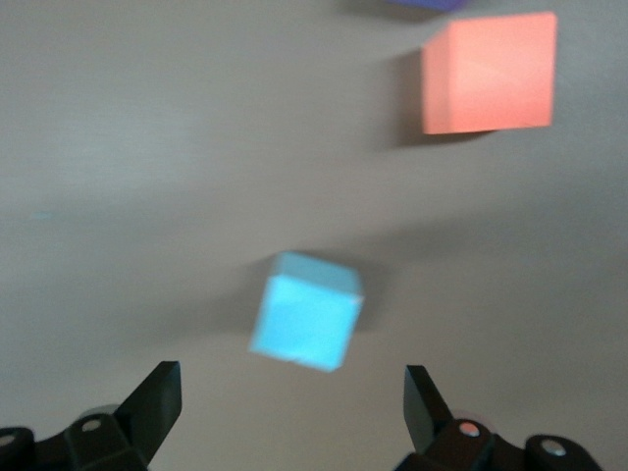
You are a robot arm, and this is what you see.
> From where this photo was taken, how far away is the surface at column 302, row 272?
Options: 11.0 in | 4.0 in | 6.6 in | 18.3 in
11.0 in
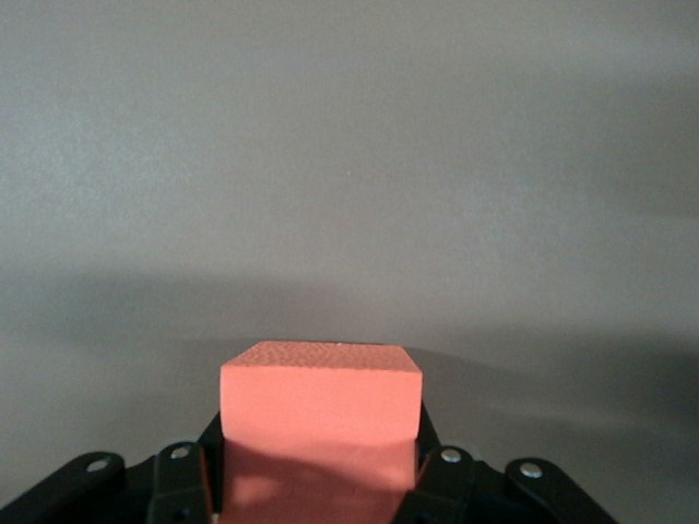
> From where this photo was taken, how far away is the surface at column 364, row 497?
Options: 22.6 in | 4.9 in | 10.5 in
4.9 in
